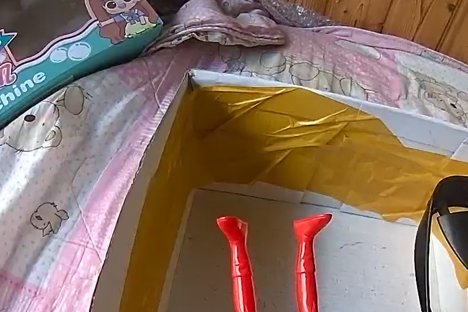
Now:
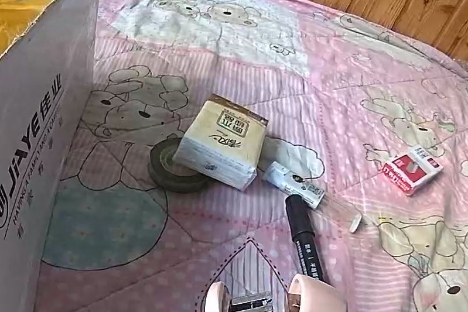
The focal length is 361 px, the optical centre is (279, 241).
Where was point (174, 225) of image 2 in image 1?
out of view
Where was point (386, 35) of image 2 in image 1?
out of view
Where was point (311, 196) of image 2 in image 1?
out of view
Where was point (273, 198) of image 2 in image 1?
out of view
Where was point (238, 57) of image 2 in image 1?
out of view
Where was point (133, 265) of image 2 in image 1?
out of view
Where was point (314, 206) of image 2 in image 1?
out of view
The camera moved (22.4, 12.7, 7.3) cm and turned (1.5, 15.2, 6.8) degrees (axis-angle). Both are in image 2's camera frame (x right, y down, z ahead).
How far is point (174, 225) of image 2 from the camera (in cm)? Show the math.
Same point in image 1: out of view, so can't triangulate
Estimated depth ≈ 22.9 cm
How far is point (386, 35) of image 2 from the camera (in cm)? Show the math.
Same point in image 1: out of view, so can't triangulate
Estimated depth ≈ 54.4 cm
